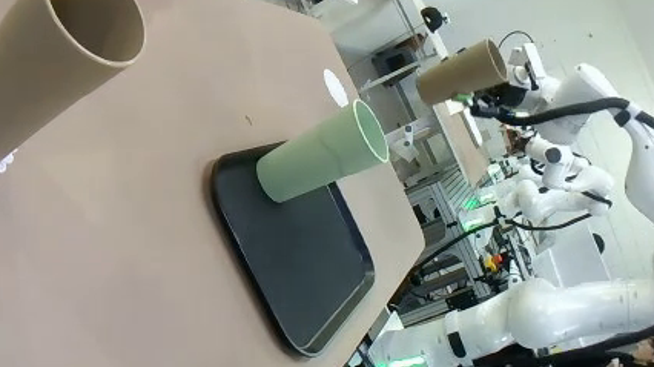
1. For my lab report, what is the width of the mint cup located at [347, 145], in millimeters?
68 millimeters
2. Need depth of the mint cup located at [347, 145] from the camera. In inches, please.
25.4 inches
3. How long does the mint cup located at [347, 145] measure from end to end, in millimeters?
171 millimeters
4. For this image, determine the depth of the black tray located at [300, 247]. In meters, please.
0.738 meters
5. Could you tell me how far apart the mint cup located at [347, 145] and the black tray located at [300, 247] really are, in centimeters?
16.9 centimeters
